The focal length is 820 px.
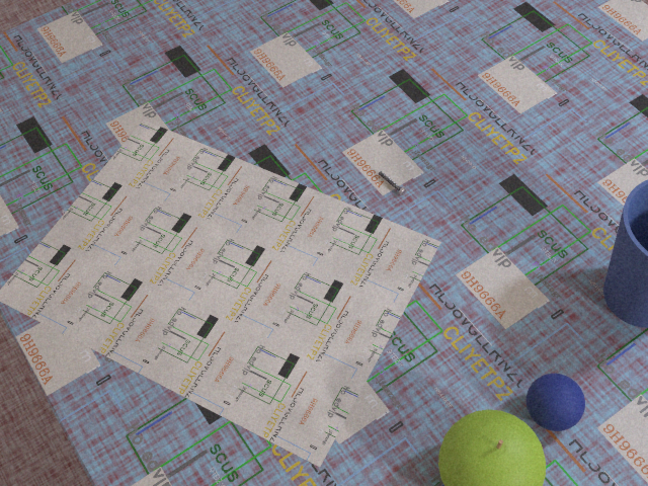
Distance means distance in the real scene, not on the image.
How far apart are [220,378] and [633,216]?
0.325 m

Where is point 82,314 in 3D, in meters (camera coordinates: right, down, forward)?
(-0.190, 0.056, 0.642)

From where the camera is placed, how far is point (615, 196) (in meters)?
0.686

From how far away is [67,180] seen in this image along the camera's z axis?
716 mm

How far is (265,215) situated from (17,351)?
78.0 centimetres

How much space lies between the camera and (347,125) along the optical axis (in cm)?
73.9

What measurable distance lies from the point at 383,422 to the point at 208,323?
0.156m

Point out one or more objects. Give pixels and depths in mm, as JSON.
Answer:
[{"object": "ball", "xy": [555, 402], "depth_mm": 550}]

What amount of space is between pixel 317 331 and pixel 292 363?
33mm

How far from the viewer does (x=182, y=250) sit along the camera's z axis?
67.2 centimetres

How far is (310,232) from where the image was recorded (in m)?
0.677

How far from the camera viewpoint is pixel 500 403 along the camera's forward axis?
591 millimetres

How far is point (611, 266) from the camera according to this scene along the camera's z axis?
1.977ft

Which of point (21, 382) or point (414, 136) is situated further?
point (21, 382)

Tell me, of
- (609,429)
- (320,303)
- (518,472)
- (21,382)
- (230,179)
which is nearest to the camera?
(518,472)

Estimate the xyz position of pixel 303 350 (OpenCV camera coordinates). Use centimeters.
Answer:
(-1.6, 8.2, 61.9)

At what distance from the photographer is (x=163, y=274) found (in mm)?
660

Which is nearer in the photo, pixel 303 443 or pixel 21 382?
pixel 303 443
